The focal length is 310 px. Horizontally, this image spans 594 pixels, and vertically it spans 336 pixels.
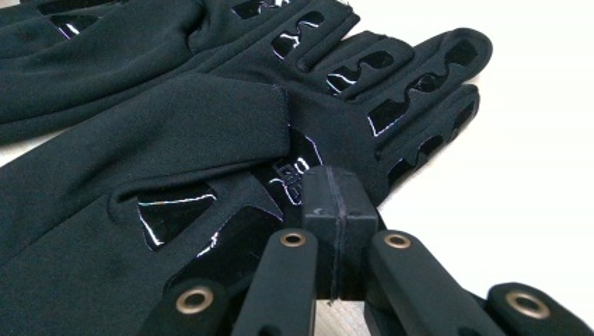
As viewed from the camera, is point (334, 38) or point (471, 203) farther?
point (334, 38)

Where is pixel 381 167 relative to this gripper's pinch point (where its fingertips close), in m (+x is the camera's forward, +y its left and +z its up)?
(-0.006, -0.021, 0.007)

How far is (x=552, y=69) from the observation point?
145mm

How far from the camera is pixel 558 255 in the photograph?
0.351 ft

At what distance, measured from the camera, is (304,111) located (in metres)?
0.126

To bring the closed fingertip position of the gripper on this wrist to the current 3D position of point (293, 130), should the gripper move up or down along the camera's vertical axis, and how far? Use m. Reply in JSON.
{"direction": "up", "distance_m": 0.021}

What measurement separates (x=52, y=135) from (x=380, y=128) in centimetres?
14.5

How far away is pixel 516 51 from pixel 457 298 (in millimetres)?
154

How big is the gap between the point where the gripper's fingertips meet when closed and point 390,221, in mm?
30

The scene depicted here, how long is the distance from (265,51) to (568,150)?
0.458 ft

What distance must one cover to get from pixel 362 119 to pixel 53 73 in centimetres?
15.3

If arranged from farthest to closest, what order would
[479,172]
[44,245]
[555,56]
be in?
[555,56] > [479,172] > [44,245]

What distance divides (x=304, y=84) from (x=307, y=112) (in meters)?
0.019

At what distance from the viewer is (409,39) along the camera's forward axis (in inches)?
6.22

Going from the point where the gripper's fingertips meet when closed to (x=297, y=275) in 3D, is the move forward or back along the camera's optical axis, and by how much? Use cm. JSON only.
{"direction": "back", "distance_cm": 5.7}

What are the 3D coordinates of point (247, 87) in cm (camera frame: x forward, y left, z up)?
(11.7, 1.9, 3.1)

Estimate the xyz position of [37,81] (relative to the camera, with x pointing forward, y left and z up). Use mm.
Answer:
(145, 124, 41)

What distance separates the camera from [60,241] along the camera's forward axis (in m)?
0.099

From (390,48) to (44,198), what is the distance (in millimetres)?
150

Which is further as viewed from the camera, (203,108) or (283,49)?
(283,49)

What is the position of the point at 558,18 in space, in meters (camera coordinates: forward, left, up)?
(0.160, -0.139, 0.079)

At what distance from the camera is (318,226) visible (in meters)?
0.073

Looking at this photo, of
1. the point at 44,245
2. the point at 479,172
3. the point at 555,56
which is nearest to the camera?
the point at 44,245

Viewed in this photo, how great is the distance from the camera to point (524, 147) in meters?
0.127

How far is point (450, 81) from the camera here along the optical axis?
12.7 centimetres

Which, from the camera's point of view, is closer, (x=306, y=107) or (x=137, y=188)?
(x=137, y=188)

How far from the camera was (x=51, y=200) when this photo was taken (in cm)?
10.3
